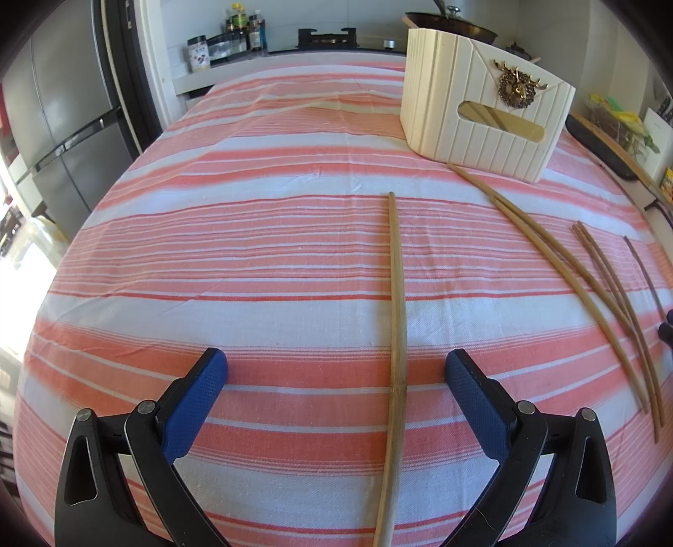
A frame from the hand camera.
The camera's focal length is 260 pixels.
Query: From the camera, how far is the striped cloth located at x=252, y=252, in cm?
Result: About 14.7cm
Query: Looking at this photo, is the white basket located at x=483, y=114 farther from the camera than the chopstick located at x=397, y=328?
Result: Yes
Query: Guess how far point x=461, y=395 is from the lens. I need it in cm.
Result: About 8.7cm
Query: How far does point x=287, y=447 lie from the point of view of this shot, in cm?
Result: About 8.8cm
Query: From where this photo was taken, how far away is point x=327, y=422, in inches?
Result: About 3.7in
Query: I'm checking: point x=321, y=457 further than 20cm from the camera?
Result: No
